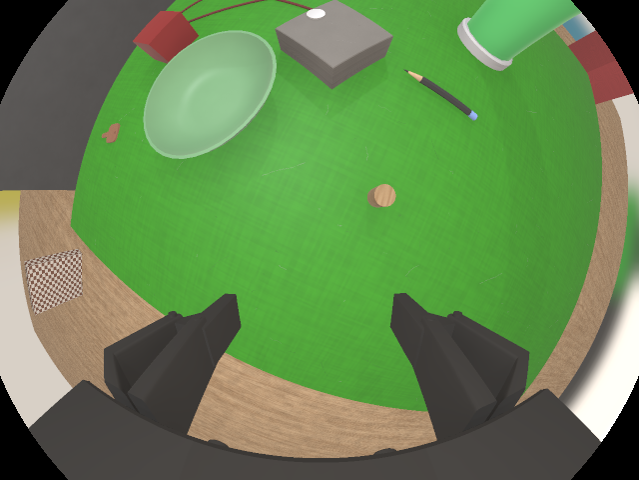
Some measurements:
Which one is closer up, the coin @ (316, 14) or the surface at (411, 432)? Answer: the coin @ (316, 14)
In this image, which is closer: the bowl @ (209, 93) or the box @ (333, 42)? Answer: the box
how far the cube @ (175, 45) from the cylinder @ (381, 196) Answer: 30.4 cm
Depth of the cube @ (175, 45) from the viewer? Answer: 14.4 cm
